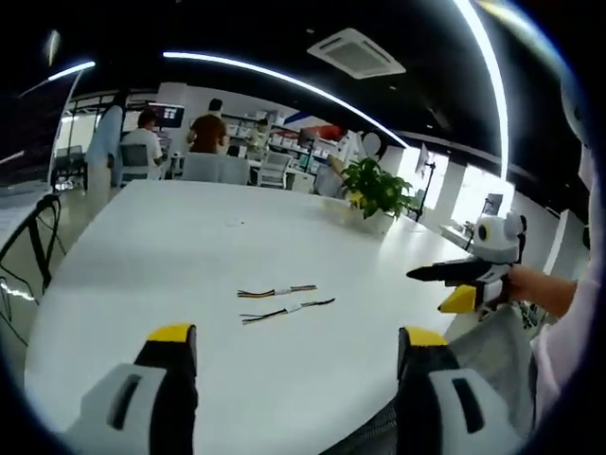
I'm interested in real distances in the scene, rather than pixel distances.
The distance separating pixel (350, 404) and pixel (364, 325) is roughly 16.4 cm.
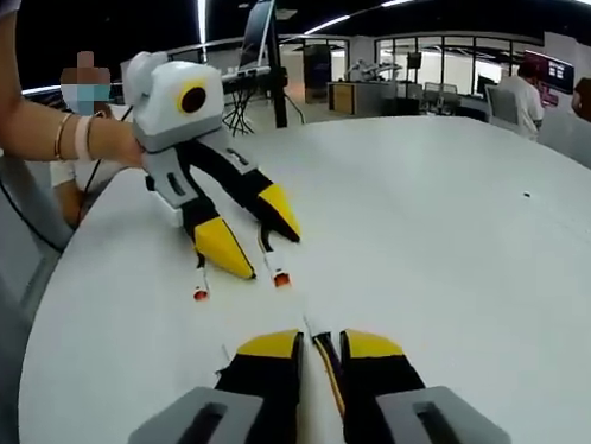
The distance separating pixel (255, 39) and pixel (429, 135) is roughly 49.7 cm.
